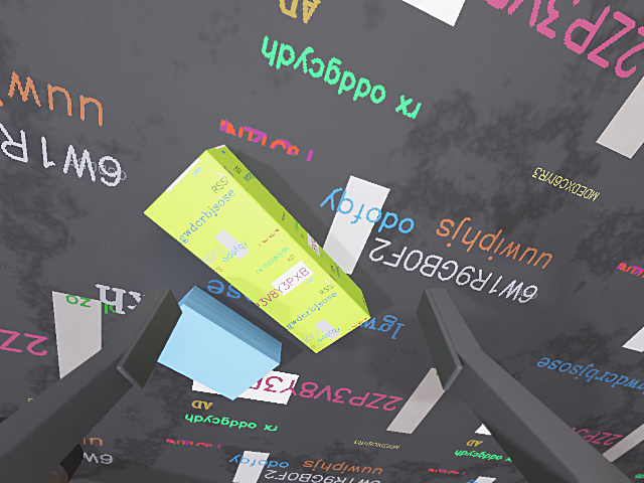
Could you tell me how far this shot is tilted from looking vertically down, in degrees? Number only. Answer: 26
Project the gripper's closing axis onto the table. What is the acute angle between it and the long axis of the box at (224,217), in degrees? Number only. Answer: 51
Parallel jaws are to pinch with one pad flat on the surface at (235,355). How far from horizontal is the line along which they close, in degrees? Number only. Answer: 90
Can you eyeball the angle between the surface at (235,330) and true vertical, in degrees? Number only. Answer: 1
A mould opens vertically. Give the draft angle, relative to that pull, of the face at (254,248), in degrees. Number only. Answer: 90
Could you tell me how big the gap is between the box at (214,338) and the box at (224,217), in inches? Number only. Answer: 1.2
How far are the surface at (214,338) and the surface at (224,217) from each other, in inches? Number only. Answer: 3.3
